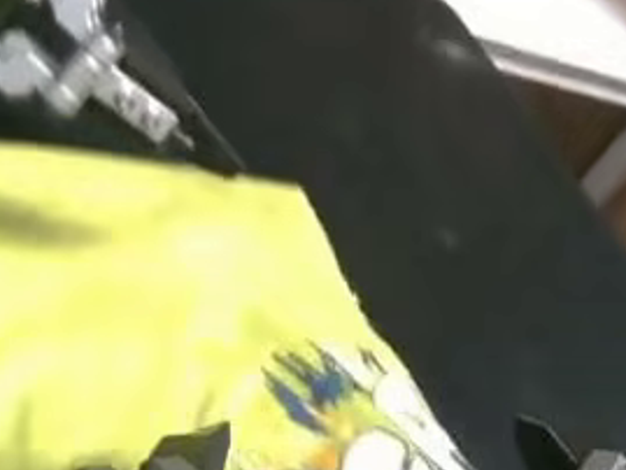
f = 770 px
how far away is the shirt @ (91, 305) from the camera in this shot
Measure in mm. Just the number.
303
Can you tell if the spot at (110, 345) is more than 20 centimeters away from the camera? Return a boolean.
True
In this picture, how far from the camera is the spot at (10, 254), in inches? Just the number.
12.1
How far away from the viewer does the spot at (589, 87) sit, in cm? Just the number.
100.4
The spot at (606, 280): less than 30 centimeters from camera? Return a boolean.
False
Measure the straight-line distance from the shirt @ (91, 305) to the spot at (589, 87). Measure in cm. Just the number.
86.3
